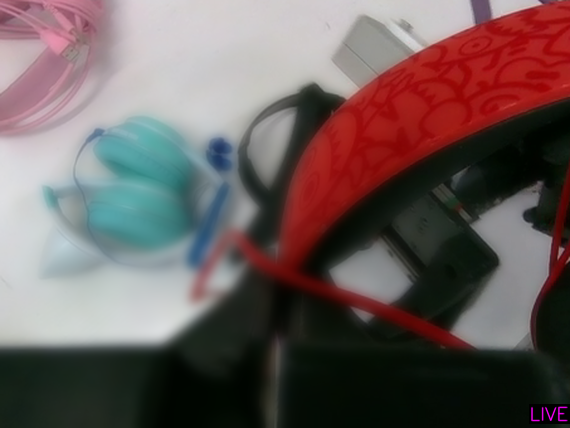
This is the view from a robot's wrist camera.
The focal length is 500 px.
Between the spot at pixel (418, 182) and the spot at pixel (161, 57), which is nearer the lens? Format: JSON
{"result": "spot at pixel (418, 182)"}
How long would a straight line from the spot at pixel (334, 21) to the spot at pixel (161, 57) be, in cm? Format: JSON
{"result_cm": 21}
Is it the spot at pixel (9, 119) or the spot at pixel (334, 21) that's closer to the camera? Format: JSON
{"result": "spot at pixel (9, 119)"}
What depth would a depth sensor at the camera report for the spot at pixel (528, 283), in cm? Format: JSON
{"result_cm": 51}
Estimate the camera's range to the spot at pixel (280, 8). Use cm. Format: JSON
{"result_cm": 58}
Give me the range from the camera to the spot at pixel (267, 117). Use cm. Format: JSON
{"result_cm": 54}
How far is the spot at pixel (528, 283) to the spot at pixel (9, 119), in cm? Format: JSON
{"result_cm": 55}
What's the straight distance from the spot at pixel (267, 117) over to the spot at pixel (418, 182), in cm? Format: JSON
{"result_cm": 45}
